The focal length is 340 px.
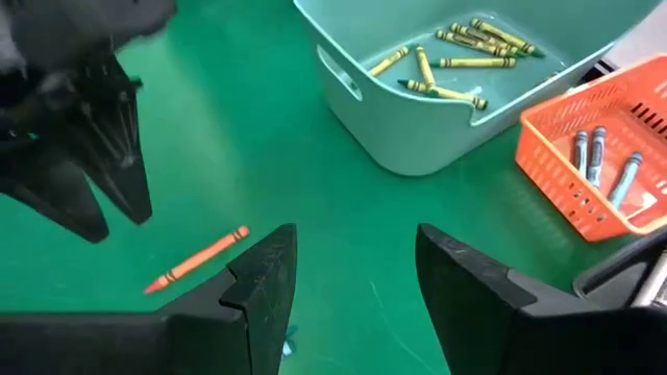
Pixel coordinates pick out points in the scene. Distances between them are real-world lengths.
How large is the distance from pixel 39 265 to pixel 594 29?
54.4 centimetres

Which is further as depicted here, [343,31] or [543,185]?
[343,31]

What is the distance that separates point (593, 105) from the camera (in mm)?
295

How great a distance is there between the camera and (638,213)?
26.8 centimetres

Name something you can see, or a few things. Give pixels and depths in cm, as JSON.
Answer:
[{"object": "orange bin", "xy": [584, 156], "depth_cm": 29.1}, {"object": "orange crayon", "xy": [198, 258], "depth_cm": 27.8}]

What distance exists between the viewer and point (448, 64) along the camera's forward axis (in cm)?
36.2

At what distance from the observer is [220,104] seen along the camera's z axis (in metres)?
0.368

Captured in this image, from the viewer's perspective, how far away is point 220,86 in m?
0.383

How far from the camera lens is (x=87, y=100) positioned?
6.25 inches

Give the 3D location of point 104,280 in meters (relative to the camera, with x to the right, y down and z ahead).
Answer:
(-0.187, 0.080, 0.277)

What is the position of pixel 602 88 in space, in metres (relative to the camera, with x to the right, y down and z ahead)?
(0.226, -0.080, 0.280)

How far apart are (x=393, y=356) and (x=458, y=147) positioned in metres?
0.161

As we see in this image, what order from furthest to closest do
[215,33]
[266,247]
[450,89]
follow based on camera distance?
[215,33] > [450,89] > [266,247]

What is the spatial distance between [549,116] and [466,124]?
0.106m

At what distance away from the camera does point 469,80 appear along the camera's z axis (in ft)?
1.164

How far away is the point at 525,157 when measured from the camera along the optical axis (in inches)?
11.09

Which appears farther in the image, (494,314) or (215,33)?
(215,33)

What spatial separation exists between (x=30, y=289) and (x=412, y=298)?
1.017 feet
